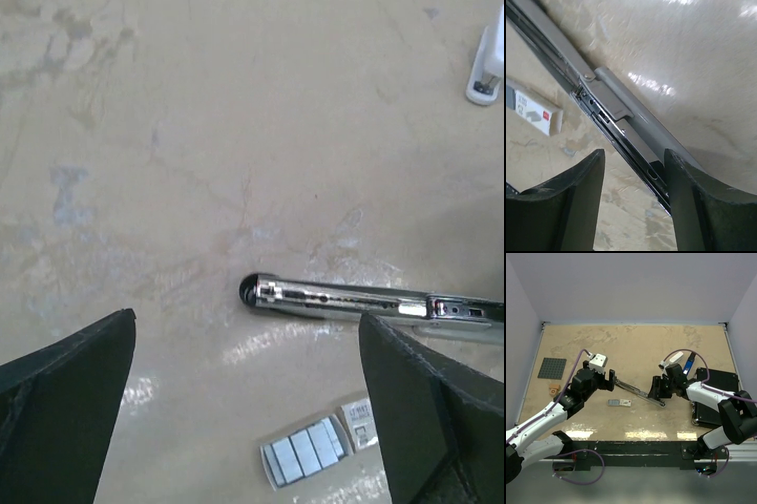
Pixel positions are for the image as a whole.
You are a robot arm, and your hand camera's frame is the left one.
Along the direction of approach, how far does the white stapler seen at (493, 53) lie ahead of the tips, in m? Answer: Still 0.296 metres.
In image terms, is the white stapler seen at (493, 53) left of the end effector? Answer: No
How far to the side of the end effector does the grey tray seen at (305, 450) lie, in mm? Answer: From here, 32 millimetres right.
